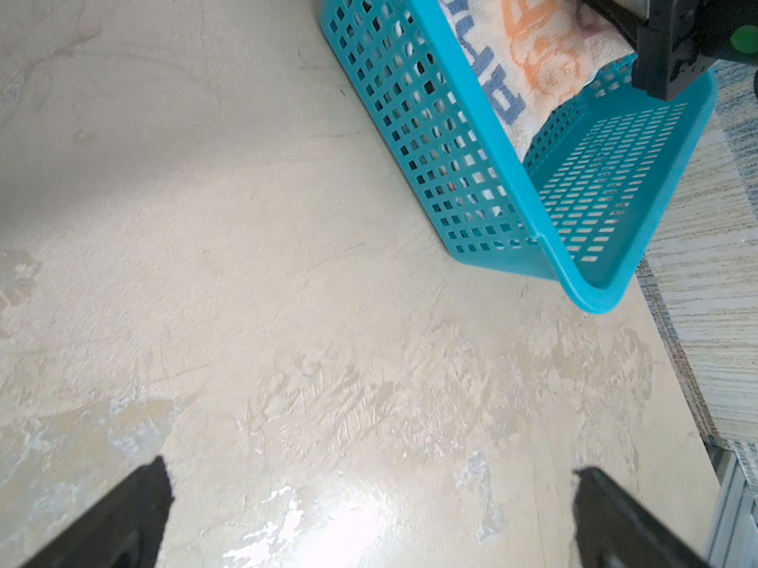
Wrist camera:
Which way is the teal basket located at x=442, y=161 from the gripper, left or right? right
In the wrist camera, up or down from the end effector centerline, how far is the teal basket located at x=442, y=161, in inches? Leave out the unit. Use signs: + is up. +0.8
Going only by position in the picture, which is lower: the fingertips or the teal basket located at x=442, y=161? the fingertips
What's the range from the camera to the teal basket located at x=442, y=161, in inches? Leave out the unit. 9.9
